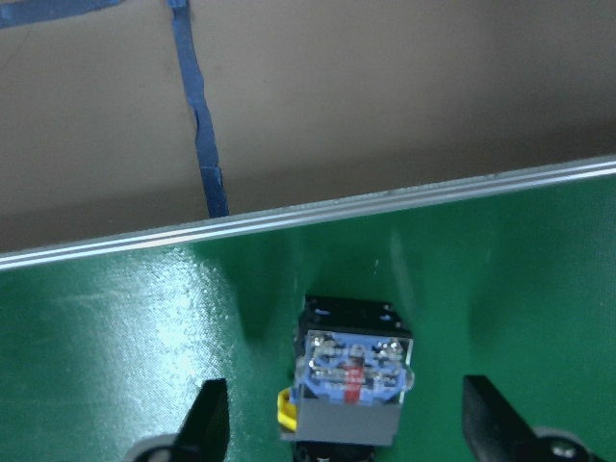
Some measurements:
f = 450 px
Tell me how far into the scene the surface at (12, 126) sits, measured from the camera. 8.4 in
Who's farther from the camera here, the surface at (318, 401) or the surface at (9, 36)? the surface at (9, 36)
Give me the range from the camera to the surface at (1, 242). 8.9 in
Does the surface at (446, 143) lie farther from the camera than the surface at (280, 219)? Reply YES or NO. YES
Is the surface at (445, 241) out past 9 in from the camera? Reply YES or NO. NO
